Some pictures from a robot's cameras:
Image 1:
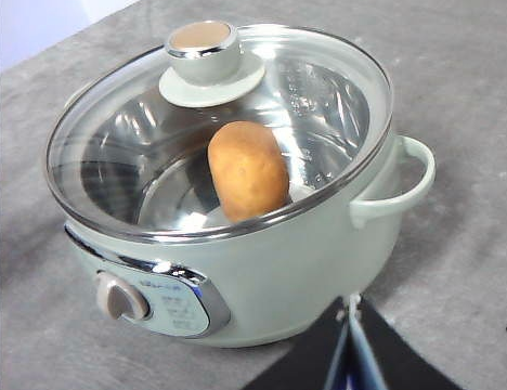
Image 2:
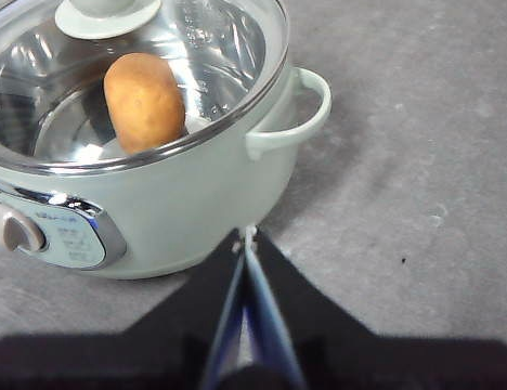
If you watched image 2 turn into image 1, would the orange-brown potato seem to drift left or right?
Right
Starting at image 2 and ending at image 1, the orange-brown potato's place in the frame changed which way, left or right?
Right
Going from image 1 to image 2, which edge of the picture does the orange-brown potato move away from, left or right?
Right
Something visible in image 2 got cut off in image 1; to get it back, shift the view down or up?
Down
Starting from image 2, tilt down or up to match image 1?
Up
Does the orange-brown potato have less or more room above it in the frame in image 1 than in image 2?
More
